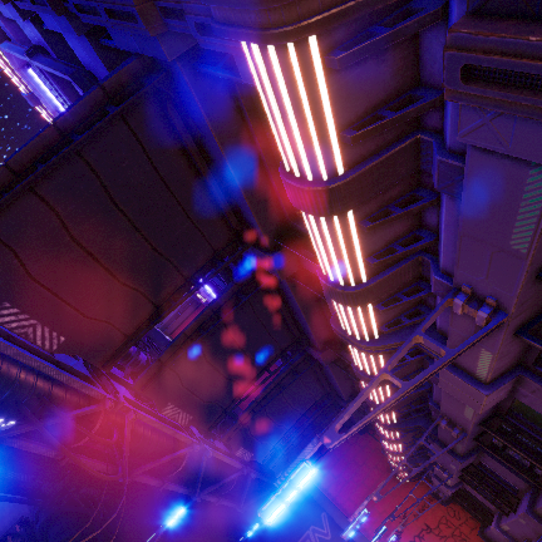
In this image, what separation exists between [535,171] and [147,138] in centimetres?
547

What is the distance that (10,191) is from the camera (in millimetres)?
5453

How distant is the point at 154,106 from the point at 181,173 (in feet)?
3.91

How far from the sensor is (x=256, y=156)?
23.1 feet

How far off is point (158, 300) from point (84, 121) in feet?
12.0

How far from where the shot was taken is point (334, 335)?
12.1 metres

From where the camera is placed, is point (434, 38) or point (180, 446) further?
point (180, 446)

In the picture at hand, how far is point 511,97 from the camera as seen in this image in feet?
7.69

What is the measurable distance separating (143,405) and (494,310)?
1189 centimetres

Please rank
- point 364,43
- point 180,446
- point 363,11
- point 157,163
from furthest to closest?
point 180,446
point 157,163
point 364,43
point 363,11

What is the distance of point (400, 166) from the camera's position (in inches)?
163

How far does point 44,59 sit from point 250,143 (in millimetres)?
5953

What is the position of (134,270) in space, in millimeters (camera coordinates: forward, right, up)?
(7578, -2596, -21)

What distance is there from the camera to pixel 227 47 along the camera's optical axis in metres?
3.96

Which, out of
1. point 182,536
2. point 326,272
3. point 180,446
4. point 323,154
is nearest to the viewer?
point 323,154

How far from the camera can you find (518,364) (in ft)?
19.0

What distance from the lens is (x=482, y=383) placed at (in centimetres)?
583

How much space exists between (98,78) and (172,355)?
19.9ft

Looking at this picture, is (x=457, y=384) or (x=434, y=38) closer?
(x=434, y=38)

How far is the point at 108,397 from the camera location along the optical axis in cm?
1026

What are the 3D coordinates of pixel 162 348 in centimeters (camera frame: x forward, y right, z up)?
(1731, -483, -347)

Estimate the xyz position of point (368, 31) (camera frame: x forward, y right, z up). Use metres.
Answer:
(3.18, 0.70, 1.71)

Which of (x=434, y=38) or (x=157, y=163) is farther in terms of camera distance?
(x=157, y=163)
